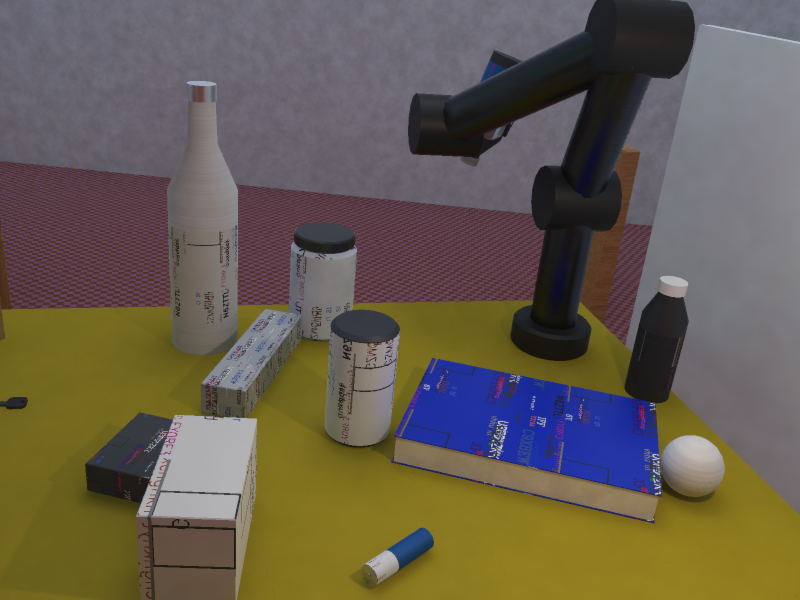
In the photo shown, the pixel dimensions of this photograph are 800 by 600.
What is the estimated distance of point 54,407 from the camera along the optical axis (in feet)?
2.587

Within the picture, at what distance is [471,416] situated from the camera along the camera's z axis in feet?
2.577

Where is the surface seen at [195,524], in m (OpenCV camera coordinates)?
(-0.141, 0.155, 0.544)

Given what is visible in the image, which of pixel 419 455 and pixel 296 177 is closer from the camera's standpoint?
pixel 419 455

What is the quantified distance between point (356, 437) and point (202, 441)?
0.181 metres

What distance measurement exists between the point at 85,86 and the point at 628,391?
12.447 feet

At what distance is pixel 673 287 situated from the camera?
33.72 inches

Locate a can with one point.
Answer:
[361, 377]

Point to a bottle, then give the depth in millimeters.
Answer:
[658,342], 873 millimeters

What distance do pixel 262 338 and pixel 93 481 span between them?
26.4cm

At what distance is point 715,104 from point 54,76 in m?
3.777

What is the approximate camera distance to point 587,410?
0.816 meters

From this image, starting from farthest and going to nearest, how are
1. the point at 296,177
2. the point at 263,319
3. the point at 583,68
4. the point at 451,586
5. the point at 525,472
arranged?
the point at 296,177 > the point at 263,319 > the point at 583,68 > the point at 525,472 > the point at 451,586

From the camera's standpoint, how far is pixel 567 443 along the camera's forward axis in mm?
757

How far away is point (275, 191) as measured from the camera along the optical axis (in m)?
4.123

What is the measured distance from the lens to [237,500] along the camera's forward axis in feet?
1.845

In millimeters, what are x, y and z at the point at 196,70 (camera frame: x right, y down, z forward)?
(-1017, -1147, 3946)

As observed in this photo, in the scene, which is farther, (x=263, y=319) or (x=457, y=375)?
(x=263, y=319)

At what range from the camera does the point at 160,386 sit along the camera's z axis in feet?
2.762
